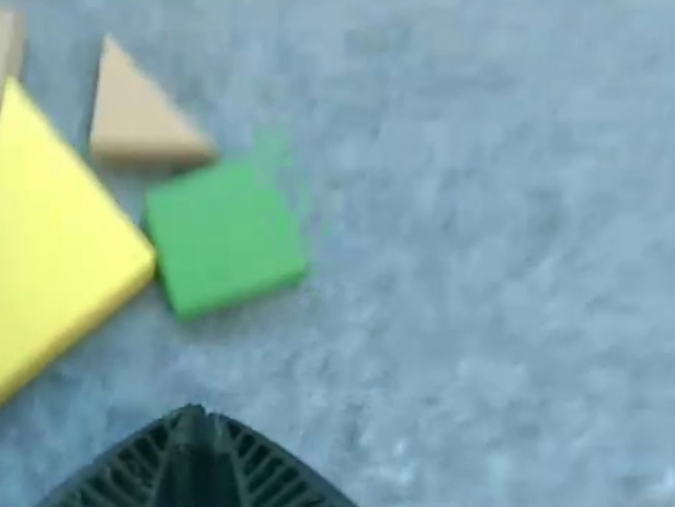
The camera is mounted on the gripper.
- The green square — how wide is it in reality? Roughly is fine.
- Around 4cm, I'd say.
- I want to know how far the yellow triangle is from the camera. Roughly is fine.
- I'd estimate 16cm.
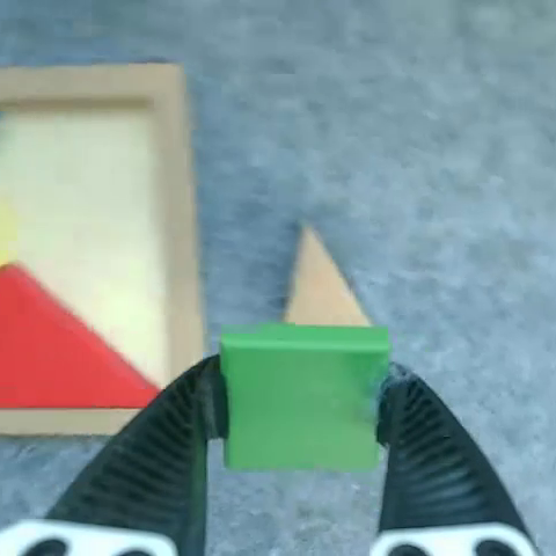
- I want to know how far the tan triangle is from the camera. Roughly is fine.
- I'd estimate 17cm.
